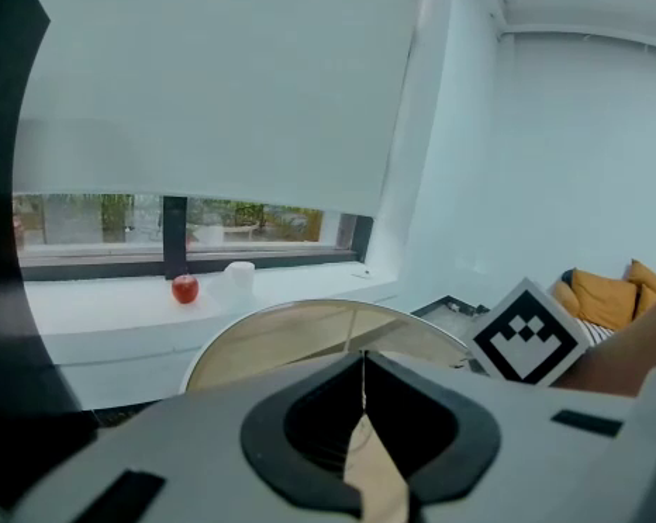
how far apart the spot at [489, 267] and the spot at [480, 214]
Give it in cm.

Just about 44.7 centimeters.

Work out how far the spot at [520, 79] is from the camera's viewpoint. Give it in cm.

That's 94.6 centimeters.

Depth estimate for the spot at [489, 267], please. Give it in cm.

Its depth is about 141.8 centimeters.

